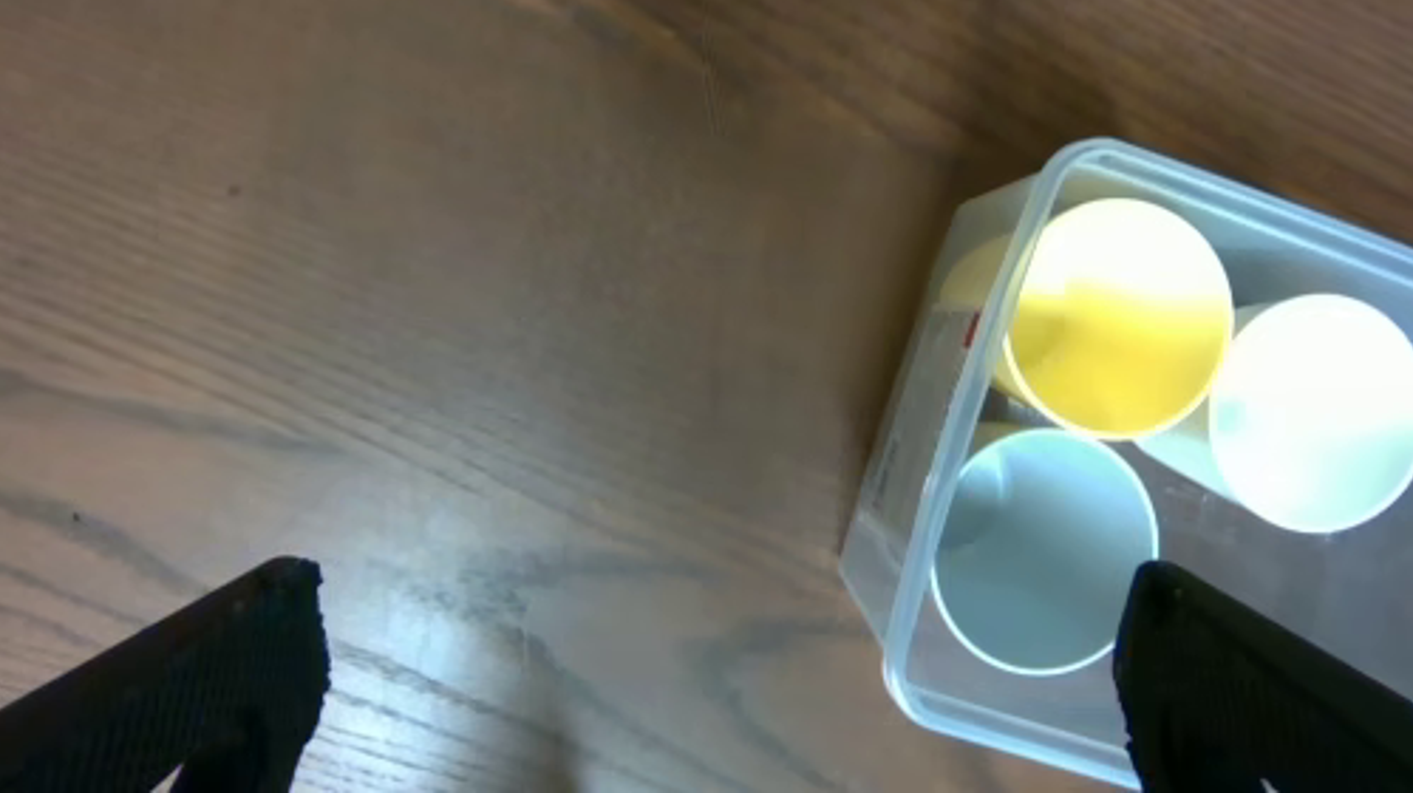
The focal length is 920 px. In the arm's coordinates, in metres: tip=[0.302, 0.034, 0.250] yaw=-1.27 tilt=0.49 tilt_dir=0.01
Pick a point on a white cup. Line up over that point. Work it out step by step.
White cup: pixel (1309, 429)
Spot straight below the gripper: (600, 384)
Error right in the picture ~ 0.221 m
Error up in the picture ~ -0.006 m
Picture right, in the arm's axes = (cos(yaw), sin(yaw)) = (cos(-1.27), sin(-1.27)) = (0.296, -0.955)
Picture up, in the arm's axes = (-sin(yaw), cos(yaw)) = (0.955, 0.296)
Move = error right * picture right + error up * picture up = 0.221 * (0.296, -0.955) + (-0.006) * (0.955, 0.296) = (0.060, -0.213) m
Target = tip + move = (0.302, 0.034) + (0.060, -0.213) = (0.362, -0.179) m
Length of the move = sqrt(0.060**2 + (-0.213)**2) = 0.221 m
Already lined up (within 0.02 m)? 0.221 >= 0.02, so no
